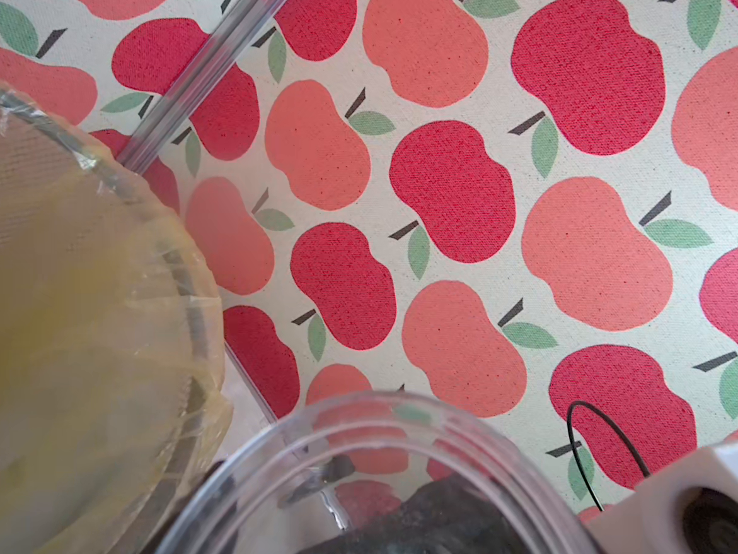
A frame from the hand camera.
The scene depth at point 307,84 is sixty centimetres.
Of point 74,272 and point 253,292, the shallower in depth is point 74,272.
Measured from the camera, the farther of point 166,243 and point 217,117 is point 217,117.
Comparing point 75,207 and point 251,129, the more distant object is point 251,129.
distance from point 74,272 to point 75,207 is roughly three centimetres
Measured in 3D, the distance from point 251,129 to point 253,292 is twenty-four centimetres.
